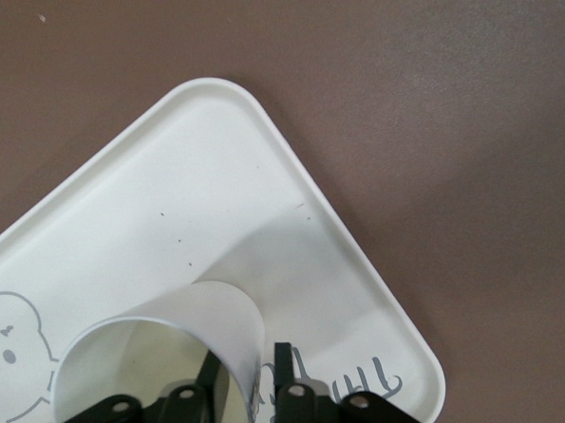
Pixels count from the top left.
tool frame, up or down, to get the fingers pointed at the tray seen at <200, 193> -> Up.
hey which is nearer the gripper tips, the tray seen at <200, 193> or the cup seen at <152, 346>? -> The cup.
